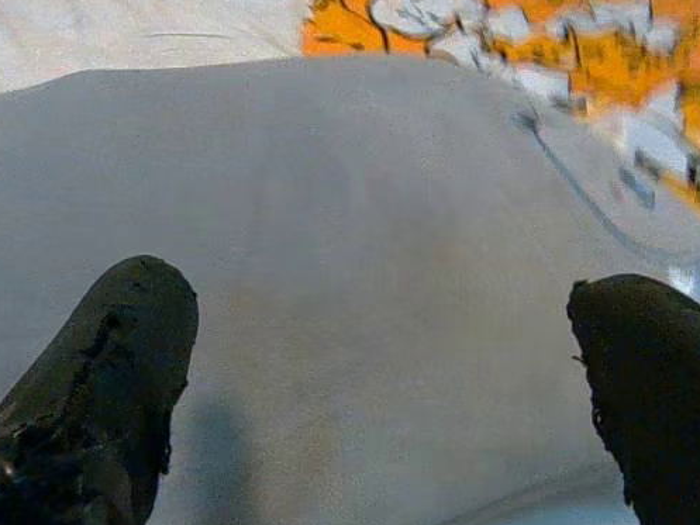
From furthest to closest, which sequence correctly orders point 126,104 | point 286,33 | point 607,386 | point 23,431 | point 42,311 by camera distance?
point 286,33 → point 126,104 → point 42,311 → point 607,386 → point 23,431

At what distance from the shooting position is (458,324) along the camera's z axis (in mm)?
152

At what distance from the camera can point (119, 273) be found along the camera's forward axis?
8.9cm

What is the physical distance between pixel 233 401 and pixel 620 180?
0.518ft

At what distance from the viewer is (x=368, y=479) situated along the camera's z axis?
139 mm

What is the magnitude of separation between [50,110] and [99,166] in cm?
3.8

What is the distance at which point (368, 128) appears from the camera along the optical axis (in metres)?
0.18

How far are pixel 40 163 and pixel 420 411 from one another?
0.12 meters

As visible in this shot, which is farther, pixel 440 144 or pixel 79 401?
pixel 440 144

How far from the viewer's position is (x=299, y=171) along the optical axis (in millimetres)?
165

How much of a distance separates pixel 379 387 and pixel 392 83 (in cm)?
11.6

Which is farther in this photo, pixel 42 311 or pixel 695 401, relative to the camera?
pixel 42 311

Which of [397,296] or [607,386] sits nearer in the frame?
[607,386]

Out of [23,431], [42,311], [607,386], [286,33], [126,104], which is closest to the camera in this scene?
[23,431]

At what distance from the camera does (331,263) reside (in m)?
0.15

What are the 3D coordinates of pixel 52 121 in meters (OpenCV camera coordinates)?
(-0.090, -0.043, 0.171)

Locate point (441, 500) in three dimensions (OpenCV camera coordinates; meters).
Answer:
(0.023, 0.060, 0.147)

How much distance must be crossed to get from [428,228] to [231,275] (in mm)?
56

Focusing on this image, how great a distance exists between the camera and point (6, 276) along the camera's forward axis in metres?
0.13

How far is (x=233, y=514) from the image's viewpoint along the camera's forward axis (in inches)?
5.04

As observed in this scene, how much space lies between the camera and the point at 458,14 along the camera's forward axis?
0.67 m

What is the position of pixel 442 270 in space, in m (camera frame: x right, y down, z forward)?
(0.025, 0.002, 0.156)

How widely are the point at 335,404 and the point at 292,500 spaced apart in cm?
2.3
